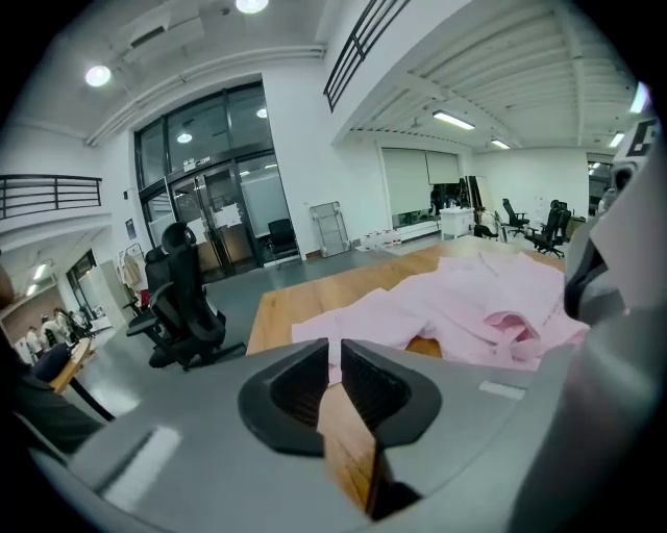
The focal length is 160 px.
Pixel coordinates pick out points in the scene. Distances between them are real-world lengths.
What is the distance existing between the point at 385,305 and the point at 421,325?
91mm

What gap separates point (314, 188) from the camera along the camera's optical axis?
3183 millimetres

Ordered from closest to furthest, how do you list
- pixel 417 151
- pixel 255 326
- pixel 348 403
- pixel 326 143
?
pixel 348 403
pixel 255 326
pixel 326 143
pixel 417 151

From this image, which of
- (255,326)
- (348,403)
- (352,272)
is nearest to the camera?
(348,403)

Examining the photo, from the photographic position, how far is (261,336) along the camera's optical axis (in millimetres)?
319

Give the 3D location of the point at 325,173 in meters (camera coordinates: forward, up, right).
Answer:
(3.142, 1.959, -0.134)

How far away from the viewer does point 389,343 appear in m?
0.225

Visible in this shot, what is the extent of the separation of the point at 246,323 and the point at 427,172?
572.1 cm

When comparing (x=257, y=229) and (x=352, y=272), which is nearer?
(x=352, y=272)

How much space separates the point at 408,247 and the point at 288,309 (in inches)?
151.72

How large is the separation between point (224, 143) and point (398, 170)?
4.361 m

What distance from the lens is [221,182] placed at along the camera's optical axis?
285.1cm

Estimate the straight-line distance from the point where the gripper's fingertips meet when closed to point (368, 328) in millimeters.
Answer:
182

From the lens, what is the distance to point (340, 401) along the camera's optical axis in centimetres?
17.0

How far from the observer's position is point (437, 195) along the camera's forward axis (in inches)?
166.78

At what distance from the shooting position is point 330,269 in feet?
9.295

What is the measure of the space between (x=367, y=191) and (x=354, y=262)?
186.2 cm

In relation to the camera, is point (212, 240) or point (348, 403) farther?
point (212, 240)

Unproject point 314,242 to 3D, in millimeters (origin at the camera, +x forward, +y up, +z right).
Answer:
(3472, 477, -394)

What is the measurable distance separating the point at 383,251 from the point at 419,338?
131.65 inches

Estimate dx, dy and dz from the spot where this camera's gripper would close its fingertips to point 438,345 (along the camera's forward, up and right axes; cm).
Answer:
(10.3, -8.1, 16.7)

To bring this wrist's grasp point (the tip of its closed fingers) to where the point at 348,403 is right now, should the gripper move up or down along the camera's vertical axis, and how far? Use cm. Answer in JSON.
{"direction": "down", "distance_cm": 13.1}

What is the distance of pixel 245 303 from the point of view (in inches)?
86.31

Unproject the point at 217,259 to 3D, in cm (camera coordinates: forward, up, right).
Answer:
(328.8, 8.6, -274.1)

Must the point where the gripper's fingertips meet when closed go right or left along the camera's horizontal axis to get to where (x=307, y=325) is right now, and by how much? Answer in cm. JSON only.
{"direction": "left", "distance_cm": 5.7}

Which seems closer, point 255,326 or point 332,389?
point 332,389

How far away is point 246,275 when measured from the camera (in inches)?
132.24
